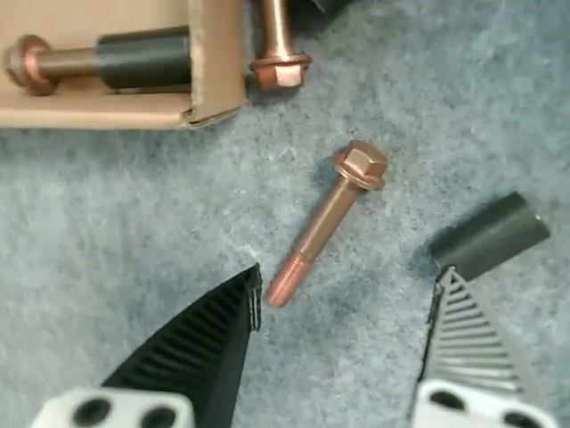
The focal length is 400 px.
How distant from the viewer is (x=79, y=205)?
0.175 meters

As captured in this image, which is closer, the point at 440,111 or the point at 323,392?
the point at 440,111

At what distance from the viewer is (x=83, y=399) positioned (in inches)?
2.89

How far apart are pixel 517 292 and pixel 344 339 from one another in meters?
0.069

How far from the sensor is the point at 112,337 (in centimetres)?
19.7

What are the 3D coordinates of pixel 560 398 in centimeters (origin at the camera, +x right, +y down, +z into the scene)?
(11.2, 7.5, 16.2)

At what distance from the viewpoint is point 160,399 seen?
0.242 ft

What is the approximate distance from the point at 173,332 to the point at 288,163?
77 millimetres

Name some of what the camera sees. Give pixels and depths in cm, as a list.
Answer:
- loose copper bolt (324, 223): 14.8 cm
- black sleeve (491, 236): 13.1 cm

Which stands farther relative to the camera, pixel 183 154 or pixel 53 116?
pixel 183 154

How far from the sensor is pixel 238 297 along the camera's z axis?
0.114 meters

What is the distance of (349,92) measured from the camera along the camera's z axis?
0.454 feet

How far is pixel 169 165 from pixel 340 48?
0.256 feet

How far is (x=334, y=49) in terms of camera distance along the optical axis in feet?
0.443

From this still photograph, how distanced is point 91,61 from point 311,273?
111 mm

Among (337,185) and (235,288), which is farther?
(337,185)

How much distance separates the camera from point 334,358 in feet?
0.577

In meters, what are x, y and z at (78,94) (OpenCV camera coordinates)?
(-0.074, -0.043, 0.146)
